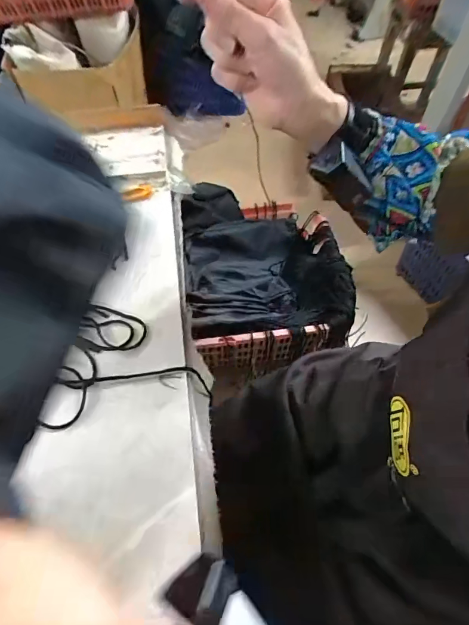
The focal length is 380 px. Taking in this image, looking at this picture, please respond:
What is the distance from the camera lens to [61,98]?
1.322 m

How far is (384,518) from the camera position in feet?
1.389

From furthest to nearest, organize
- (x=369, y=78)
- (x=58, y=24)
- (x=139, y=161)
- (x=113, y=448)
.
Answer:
(x=369, y=78), (x=58, y=24), (x=139, y=161), (x=113, y=448)

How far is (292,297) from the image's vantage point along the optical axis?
3.369ft

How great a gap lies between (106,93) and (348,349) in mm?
1235

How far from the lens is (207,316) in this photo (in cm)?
87.3

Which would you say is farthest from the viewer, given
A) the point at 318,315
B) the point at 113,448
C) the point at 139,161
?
the point at 318,315

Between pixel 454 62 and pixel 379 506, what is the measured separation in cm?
127.1

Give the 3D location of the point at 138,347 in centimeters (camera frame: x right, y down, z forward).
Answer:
(-11.1, 4.1, 44.3)

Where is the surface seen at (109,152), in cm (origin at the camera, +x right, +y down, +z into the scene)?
(-18.6, -23.8, 57.1)

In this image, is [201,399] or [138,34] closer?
[201,399]

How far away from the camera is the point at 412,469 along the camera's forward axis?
12.25 inches

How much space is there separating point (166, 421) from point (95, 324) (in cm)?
13.8

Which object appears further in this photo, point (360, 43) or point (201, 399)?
point (360, 43)

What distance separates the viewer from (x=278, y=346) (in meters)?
1.037

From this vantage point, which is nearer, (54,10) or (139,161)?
(139,161)

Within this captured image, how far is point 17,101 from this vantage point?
4.211ft

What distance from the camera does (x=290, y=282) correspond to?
1.046 meters

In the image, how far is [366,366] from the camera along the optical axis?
1.654 feet

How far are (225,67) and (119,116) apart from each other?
133.4cm

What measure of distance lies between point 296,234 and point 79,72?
33.11 inches

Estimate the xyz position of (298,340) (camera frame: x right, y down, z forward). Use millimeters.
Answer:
(176, 76, 1049)

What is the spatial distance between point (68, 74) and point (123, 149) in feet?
2.844
